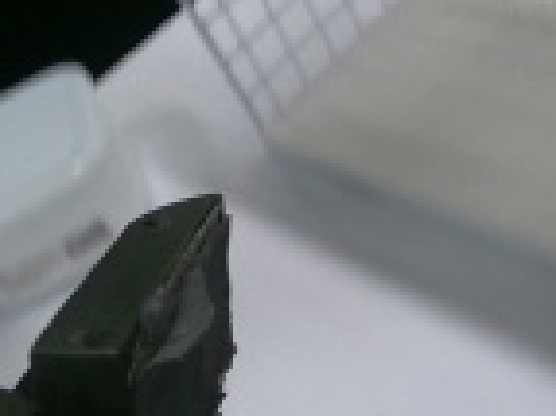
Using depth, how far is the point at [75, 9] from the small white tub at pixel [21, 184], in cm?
Straight line: 80.1 cm.
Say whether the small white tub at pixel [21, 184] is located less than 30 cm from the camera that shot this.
no
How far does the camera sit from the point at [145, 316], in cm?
About 7.9 cm.
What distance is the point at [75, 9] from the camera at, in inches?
The camera is 47.7 in from the point at [75, 9].
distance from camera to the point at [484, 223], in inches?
Looks like 14.7 in.
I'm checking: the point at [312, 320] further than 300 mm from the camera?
yes
